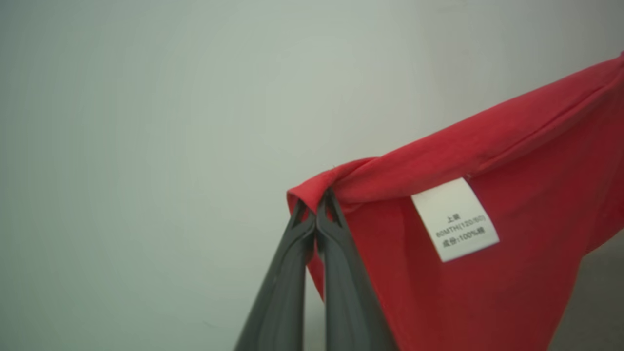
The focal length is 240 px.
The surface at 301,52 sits 486 millimetres from the camera.
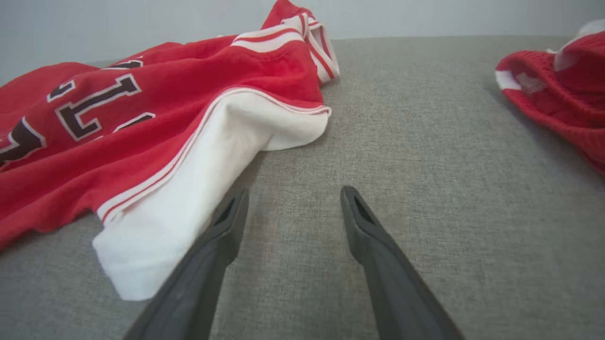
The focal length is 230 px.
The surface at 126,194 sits 121 millimetres from the camera.
